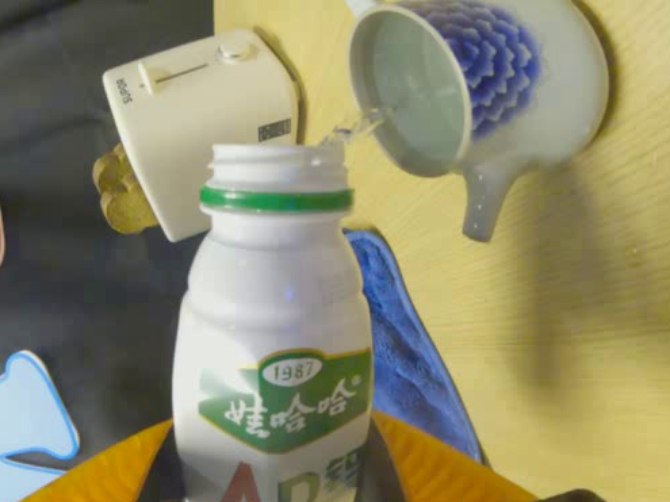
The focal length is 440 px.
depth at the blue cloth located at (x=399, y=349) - 41 cm.
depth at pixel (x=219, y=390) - 9 cm.
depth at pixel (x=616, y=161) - 17 cm.
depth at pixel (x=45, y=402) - 42 cm.
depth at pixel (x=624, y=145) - 16 cm.
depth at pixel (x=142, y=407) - 46 cm.
